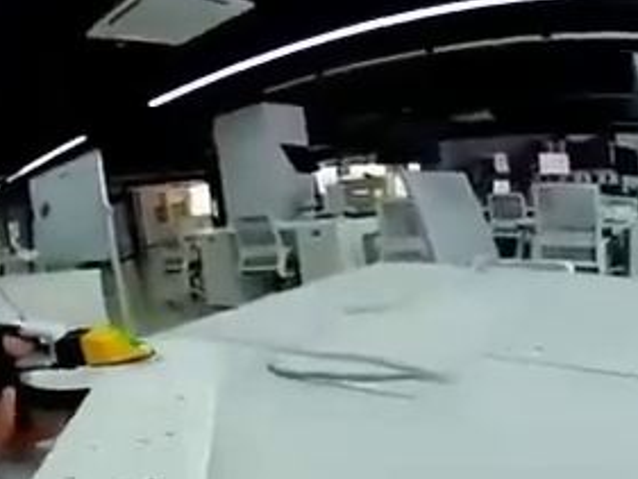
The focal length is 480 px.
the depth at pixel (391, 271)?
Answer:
Depth: 43.5 inches.
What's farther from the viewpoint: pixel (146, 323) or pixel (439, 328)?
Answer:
Looks like pixel (146, 323).
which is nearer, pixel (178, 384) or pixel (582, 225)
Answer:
The closer one is pixel (178, 384).
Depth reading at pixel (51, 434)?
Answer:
The camera is 11.3 inches from pixel (51, 434).
